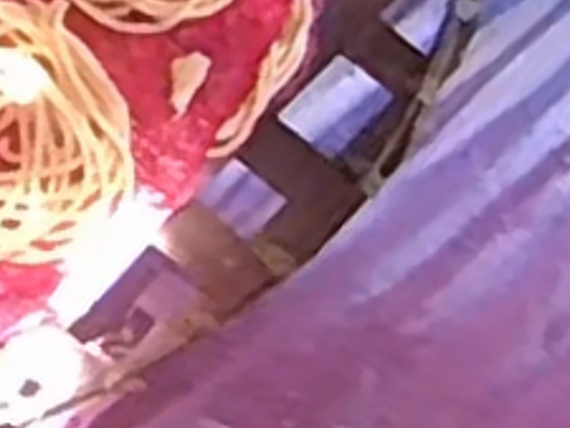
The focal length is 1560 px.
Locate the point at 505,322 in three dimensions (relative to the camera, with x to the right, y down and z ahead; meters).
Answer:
(0.067, 0.033, 0.486)

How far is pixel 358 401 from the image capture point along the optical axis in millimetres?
481

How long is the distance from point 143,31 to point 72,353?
9.1 centimetres

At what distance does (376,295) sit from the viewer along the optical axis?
1.611ft

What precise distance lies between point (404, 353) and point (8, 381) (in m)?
0.131

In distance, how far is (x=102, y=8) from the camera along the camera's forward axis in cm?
42.9

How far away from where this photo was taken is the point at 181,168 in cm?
42.6

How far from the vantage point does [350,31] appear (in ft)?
1.464

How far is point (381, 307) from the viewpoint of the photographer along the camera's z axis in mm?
489

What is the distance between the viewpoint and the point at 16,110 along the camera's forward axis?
1.371 ft

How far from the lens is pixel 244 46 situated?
431 mm

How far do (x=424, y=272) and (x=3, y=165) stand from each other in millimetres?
144

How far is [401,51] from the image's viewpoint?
0.448 meters

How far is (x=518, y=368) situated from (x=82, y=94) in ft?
0.525

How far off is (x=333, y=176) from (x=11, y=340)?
99mm

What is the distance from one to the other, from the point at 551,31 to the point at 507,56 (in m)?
0.016

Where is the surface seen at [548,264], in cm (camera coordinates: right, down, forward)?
(8.0, 1.5, 49.3)

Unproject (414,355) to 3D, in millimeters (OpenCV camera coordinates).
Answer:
(39, 43, 484)
